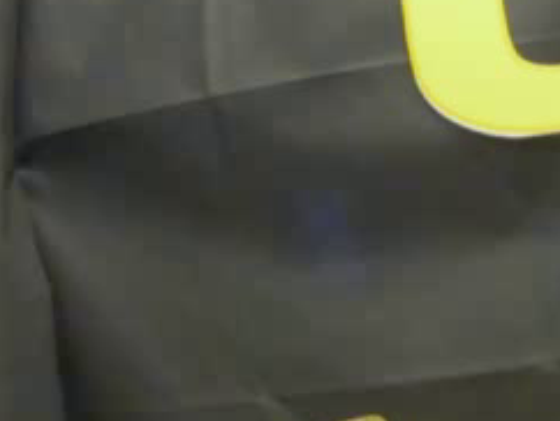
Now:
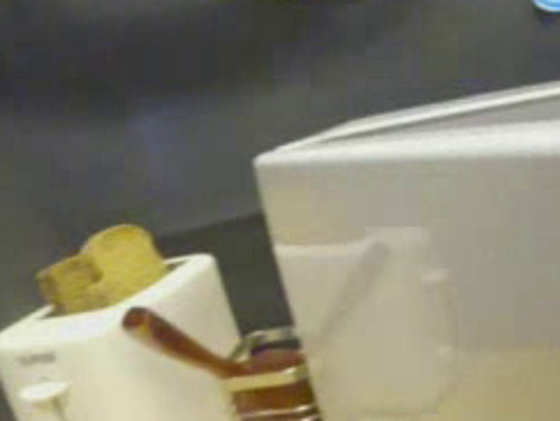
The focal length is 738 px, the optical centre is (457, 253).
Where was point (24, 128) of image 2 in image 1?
[228, 257]
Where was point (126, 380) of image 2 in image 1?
out of view
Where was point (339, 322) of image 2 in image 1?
out of view
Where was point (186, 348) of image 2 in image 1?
out of view
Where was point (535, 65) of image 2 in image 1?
out of view
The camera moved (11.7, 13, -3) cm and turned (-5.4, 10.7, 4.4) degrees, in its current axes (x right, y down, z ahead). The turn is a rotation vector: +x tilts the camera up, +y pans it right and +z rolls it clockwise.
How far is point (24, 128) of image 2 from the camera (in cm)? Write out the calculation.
Same point in image 1: (228, 257)
Lens distortion: too large to triangulate
Estimated depth ≈ 77.0 cm
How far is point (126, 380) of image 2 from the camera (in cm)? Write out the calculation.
Same point in image 1: out of view, so can't triangulate
Estimated depth ≈ 48.0 cm
